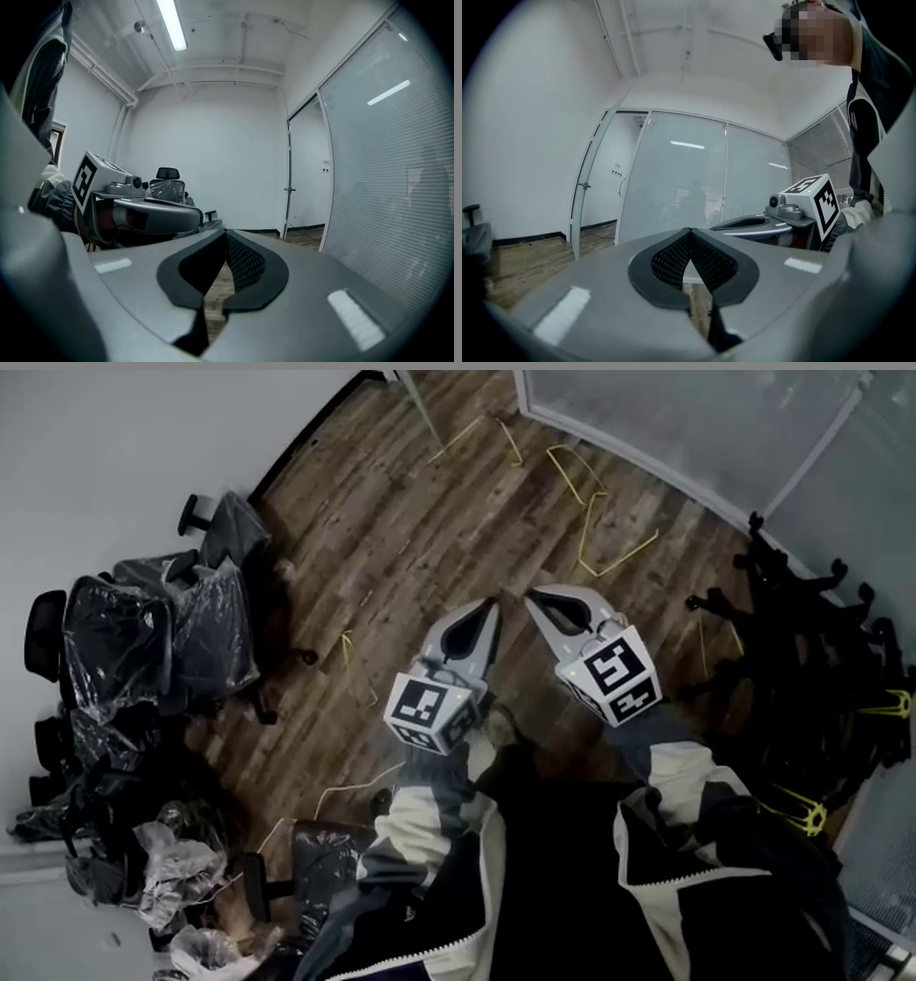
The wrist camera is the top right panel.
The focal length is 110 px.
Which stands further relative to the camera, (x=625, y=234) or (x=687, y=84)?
(x=687, y=84)

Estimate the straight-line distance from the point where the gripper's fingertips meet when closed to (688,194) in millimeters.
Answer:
1134

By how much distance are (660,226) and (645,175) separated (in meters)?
0.63

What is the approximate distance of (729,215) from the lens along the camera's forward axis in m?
1.22

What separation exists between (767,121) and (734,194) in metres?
1.53

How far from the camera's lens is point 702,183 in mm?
1270

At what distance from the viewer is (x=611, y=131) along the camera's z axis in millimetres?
1390

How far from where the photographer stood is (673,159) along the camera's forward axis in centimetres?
130.5

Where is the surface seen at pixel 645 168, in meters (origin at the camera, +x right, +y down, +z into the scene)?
(-0.544, -0.132, 1.261)

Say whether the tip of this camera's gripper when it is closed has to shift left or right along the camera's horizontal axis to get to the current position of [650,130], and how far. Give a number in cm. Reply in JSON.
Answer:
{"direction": "left", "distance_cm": 55.3}

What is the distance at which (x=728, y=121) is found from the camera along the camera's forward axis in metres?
1.46

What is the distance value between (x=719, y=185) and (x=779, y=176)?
1022 mm

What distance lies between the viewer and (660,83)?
157.6cm

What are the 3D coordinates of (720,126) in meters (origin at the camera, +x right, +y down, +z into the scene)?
(0.456, -0.785, 1.449)

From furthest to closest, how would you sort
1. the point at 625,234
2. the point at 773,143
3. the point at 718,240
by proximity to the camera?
1. the point at 773,143
2. the point at 625,234
3. the point at 718,240

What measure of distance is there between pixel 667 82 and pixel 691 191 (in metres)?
2.07

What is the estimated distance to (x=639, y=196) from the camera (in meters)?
1.20

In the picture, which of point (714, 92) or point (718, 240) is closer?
point (718, 240)

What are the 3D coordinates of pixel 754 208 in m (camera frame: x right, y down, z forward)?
(0.862, 0.382, 1.251)

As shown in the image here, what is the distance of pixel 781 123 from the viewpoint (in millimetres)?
1589

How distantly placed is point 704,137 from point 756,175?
89.6 centimetres

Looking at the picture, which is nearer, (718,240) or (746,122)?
(718,240)

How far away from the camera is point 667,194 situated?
1222mm

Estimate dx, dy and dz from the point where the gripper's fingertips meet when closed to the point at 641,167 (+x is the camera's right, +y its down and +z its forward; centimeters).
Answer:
(-60.9, -19.5, 114.9)

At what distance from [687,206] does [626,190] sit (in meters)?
0.77

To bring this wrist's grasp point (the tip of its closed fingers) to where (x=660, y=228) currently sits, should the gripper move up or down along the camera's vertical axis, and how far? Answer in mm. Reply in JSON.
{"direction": "down", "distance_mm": 518}

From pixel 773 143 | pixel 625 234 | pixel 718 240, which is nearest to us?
pixel 718 240
